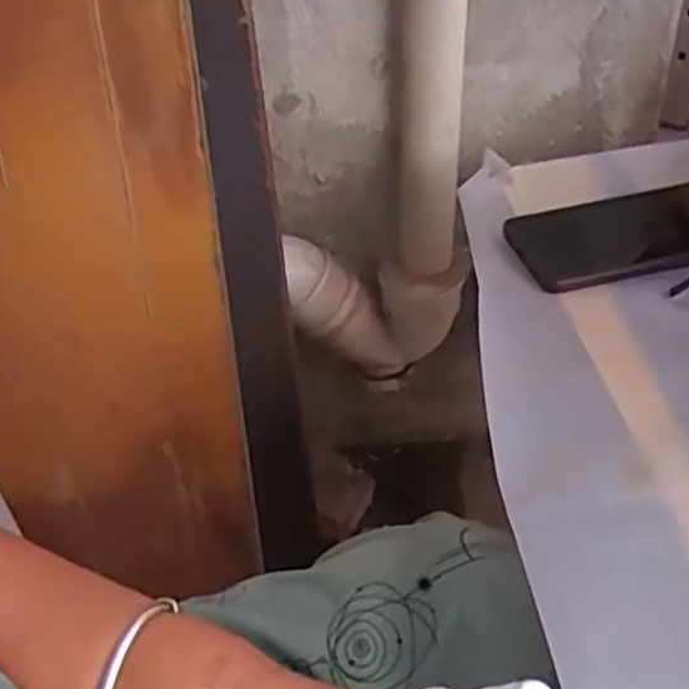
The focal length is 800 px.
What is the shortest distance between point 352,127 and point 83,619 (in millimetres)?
510

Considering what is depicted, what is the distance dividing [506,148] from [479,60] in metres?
0.091

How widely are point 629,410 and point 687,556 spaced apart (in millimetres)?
92

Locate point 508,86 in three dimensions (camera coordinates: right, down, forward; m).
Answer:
(0.141, -0.223, 0.671)

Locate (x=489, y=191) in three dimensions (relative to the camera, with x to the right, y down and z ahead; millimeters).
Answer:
(108, -114, 588)

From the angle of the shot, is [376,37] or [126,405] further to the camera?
[126,405]

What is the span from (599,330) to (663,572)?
170 mm

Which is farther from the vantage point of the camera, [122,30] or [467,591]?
[122,30]

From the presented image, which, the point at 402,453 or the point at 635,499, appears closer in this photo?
the point at 635,499

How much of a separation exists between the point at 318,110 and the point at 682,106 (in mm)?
334

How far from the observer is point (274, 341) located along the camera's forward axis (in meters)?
0.730

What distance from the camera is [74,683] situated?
26.5 centimetres

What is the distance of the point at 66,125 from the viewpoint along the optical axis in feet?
1.967

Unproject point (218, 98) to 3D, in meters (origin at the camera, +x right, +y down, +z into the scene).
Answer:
(-0.115, -0.224, 0.711)

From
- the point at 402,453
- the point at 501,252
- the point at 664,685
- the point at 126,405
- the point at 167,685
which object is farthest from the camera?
the point at 402,453

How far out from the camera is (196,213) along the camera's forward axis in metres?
0.619

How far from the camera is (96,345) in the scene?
0.713m

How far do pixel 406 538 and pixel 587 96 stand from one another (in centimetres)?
42.5

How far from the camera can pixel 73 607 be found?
286 mm

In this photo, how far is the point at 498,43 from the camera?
0.643 metres

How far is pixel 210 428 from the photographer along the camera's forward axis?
73.6 centimetres

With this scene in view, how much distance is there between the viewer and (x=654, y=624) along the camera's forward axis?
0.325 meters

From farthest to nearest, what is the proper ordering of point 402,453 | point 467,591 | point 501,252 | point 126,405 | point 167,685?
point 402,453 → point 126,405 → point 501,252 → point 467,591 → point 167,685
